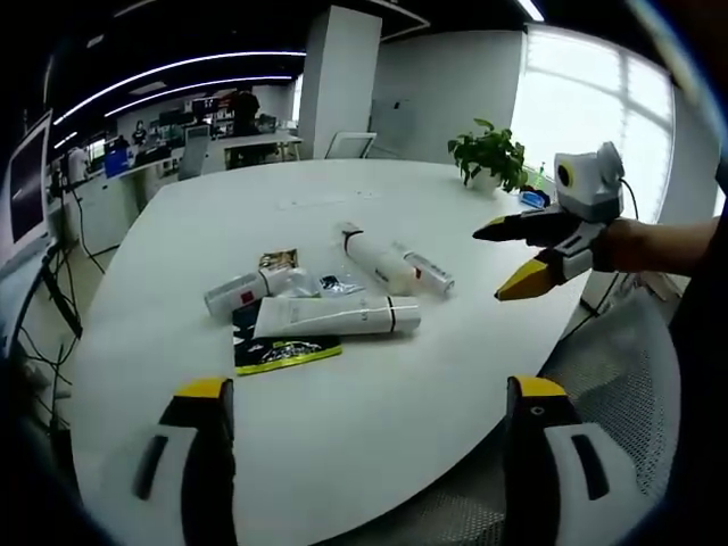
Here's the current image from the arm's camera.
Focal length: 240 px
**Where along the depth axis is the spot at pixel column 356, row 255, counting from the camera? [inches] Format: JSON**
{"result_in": 14.8}

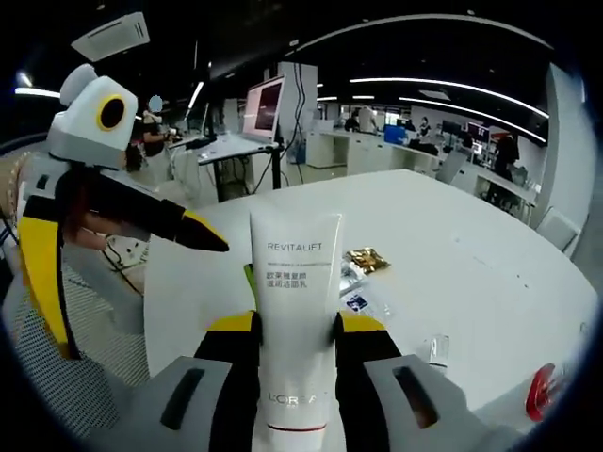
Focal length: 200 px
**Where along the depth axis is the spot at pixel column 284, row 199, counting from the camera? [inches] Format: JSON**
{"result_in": 21.6}

